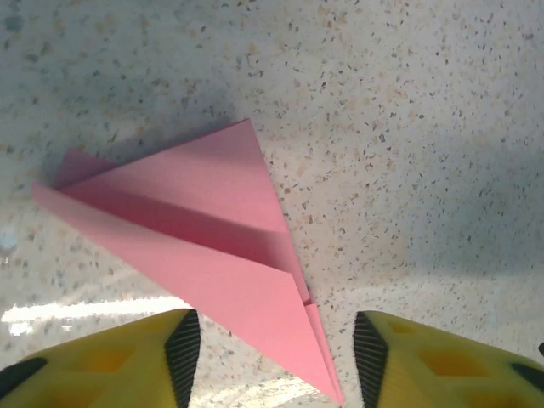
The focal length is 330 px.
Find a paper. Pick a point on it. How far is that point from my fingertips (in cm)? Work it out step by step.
Where the fingertips would meet: at (276, 325), depth ≈ 9.3 cm
Paper: at (189, 212), depth ≈ 13.9 cm
Forward = object depth - fingertip depth = 13.9 - 9.3 = 4.6 cm
Right of the fingertips ≈ -3.6 cm
Down from the fingertips ≈ -3.0 cm
Distance = √(forward² + right² + down²) = √(4.6² + (-3.6)² + (-3.0)²) = 6.6 cm
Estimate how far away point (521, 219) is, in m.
0.248
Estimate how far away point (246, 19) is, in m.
0.127
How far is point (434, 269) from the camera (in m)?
0.219
